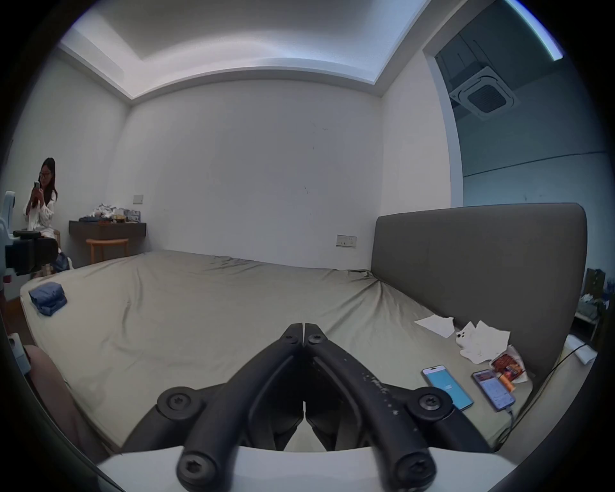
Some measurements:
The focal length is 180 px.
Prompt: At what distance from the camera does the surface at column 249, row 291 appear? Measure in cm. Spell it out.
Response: eighty-two centimetres

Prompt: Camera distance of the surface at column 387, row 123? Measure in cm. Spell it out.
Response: one hundred thirty-eight centimetres

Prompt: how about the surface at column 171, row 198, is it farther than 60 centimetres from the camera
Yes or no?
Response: yes

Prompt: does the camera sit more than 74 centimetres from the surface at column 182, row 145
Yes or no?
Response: yes

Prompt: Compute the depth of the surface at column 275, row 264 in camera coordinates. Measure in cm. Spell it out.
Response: one hundred forty-nine centimetres

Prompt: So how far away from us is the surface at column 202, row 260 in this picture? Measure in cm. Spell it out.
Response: one hundred twenty-five centimetres

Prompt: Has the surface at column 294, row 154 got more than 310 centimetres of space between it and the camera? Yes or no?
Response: no

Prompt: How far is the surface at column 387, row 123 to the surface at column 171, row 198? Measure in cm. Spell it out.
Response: two hundred eighteen centimetres

